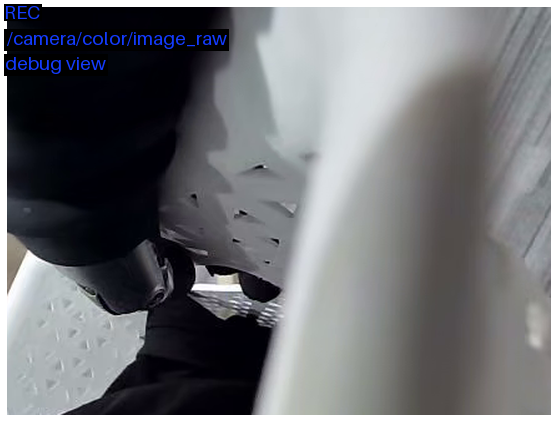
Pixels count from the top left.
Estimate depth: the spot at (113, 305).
8.4 cm, roughly.
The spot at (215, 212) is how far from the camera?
It's roughly 7.9 cm from the lens.
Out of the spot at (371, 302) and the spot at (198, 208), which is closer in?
The spot at (371, 302), I think.
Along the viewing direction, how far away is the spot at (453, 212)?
Estimated at 6.3 cm.
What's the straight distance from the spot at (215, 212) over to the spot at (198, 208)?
Around 0.4 cm, point to point.
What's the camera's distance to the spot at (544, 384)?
Somewhere near 7.6 cm.
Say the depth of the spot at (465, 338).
The spot at (465, 338) sits about 6.6 cm away.
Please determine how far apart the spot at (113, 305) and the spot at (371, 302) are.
5.9 cm or so.
